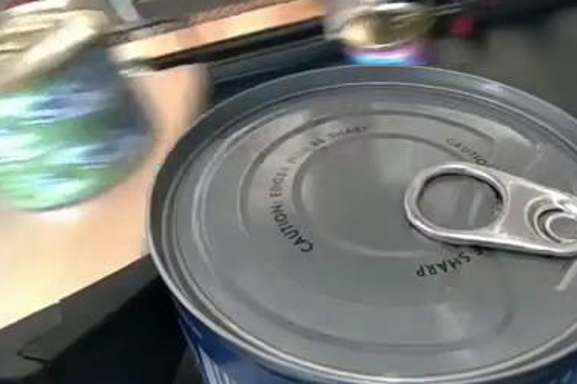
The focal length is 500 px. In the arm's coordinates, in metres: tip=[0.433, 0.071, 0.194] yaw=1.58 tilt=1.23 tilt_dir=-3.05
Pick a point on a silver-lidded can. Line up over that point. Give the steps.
Silver-lidded can: pixel (400, 225)
Where the gripper would land: (388, 261)
Error right in the image ≈ 0.005 m
Error up in the image ≈ -0.013 m, after correcting for the viewing angle (in raw pixels, the point is above the landing spot)
Image right, in the arm's axes = (cos(yaw), sin(yaw)) = (cos(1.58), sin(1.58)) = (-0.009, 1.000)
Image up, in the arm's axes = (-sin(yaw), cos(yaw)) = (-1.000, -0.009)
Move = error right × image right + error up × image up = 0.005 × (-0.009, 1.000) + (-0.013) × (-1.000, -0.009) = (0.013, 0.005) m
New position = tip + move = (0.433, 0.071) + (0.013, 0.005) = (0.446, 0.076) m
Distance to move = √(0.013² + 0.005²) = 0.014 m
Lined up already (within 0.02 m)? 0.014 < 0.02, so yes
